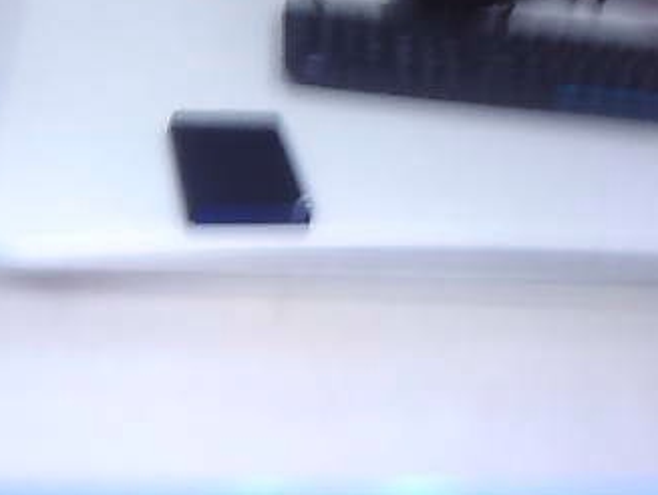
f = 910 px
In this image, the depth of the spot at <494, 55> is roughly 78.4 cm.
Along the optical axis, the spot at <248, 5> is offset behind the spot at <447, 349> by 23.3 cm.
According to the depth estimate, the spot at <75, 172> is 59.0 cm from the camera.
